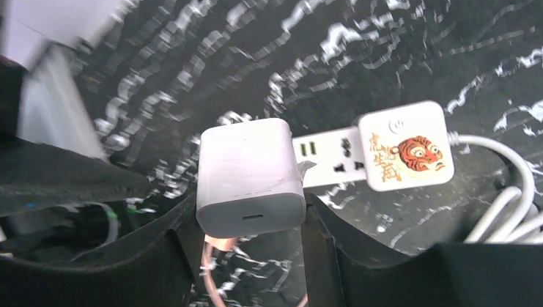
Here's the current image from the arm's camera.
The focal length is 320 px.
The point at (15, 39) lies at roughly 492 millimeters from the camera.
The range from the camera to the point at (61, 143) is 516 millimeters.
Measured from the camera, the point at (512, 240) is 234 millimeters away.
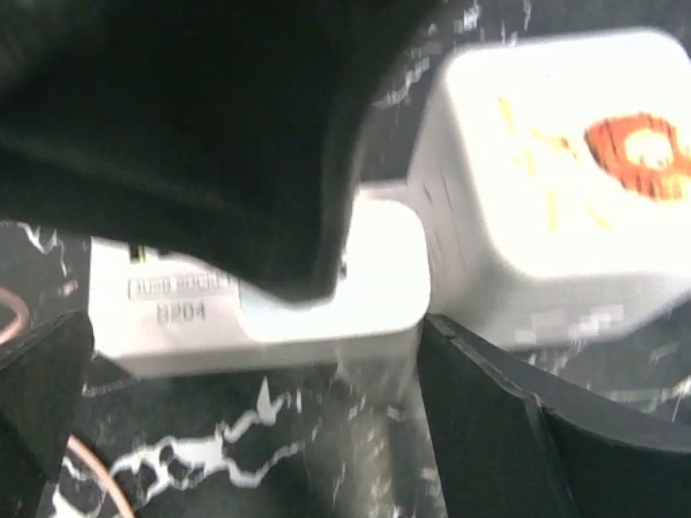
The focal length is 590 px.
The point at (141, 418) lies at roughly 189 millimeters from the camera.
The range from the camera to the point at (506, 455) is 95 millimeters.
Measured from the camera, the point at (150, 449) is 186 millimeters away.
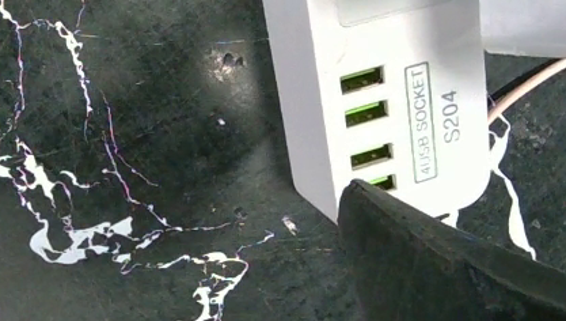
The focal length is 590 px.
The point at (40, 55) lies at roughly 151 millimeters from the camera.
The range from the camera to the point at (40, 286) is 173 millimeters.
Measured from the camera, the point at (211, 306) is 199 millimeters away.
